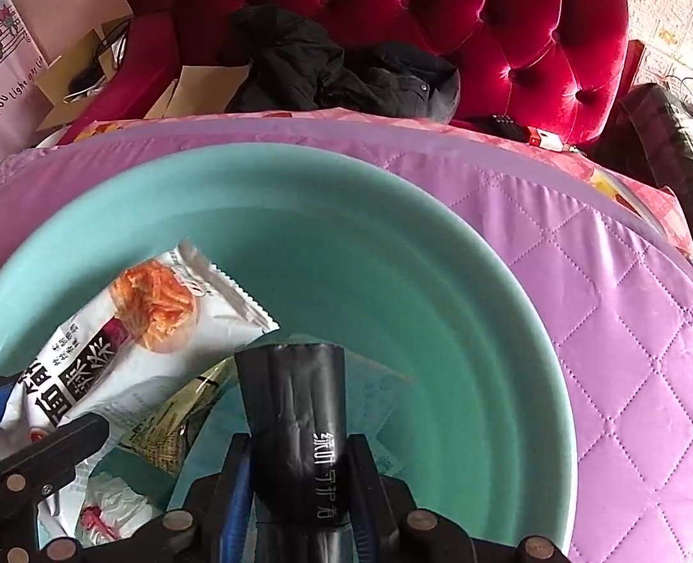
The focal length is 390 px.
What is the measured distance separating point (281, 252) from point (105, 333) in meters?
0.090

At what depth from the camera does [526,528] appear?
0.093 m

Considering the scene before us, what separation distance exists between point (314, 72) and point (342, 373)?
2.438 feet

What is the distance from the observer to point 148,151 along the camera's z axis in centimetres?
31.0

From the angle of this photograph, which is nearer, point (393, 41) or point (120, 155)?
point (120, 155)

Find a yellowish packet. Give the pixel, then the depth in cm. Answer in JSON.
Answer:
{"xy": [185, 419], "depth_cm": 17.3}

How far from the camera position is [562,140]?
2.824 feet

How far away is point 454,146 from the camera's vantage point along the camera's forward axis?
0.980 ft

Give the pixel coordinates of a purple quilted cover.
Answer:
(639, 361)

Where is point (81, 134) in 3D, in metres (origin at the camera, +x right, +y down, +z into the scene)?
(-0.339, -0.214, 0.412)

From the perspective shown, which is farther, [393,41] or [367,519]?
[393,41]

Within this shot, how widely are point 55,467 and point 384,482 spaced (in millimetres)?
110

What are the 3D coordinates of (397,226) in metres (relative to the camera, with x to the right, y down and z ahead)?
(0.020, -0.022, 0.153)

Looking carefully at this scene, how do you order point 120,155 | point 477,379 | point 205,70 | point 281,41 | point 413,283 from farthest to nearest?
1. point 205,70
2. point 281,41
3. point 120,155
4. point 413,283
5. point 477,379

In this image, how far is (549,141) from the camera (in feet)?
2.753

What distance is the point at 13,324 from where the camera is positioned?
5.71 inches

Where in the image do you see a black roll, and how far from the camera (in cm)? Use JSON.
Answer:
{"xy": [297, 444], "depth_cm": 9.9}

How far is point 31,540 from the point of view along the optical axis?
0.067 m

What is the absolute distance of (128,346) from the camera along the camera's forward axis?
124mm

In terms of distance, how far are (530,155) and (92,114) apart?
877mm
